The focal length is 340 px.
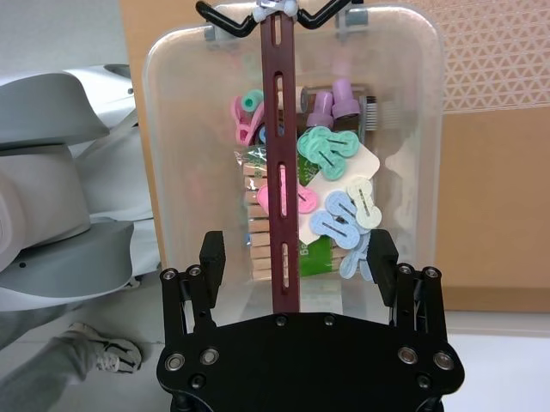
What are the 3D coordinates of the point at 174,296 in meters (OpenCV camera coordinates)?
(-0.043, 0.039, 0.146)

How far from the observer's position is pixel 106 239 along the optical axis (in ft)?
1.403

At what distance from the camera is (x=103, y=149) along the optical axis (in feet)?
1.853

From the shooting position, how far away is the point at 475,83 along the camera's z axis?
1.072ft

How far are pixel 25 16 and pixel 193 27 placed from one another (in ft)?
3.586

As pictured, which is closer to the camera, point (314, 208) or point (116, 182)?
point (314, 208)

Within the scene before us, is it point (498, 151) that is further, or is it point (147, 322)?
point (147, 322)

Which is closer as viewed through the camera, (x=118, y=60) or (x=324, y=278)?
(x=324, y=278)

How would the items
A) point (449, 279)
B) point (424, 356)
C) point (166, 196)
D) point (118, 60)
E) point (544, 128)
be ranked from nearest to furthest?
point (424, 356) → point (166, 196) → point (544, 128) → point (449, 279) → point (118, 60)

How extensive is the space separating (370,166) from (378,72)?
0.317 ft

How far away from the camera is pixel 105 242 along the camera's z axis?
42.5 cm

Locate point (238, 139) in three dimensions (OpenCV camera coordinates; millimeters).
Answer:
(-37, -71, 355)

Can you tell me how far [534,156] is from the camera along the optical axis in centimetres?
33.1

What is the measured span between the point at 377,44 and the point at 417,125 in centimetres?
7.1

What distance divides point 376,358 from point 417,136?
14.4 cm

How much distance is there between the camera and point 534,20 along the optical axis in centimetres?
30.6

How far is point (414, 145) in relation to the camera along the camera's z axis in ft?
0.691

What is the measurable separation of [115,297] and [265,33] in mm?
1151

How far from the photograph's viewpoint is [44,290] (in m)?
0.384

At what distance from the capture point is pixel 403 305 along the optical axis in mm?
140

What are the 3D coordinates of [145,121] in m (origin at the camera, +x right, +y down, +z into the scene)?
(-0.156, -0.104, 0.411)

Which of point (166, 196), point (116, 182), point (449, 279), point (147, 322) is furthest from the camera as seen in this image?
point (147, 322)

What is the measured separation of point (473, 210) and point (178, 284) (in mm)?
329
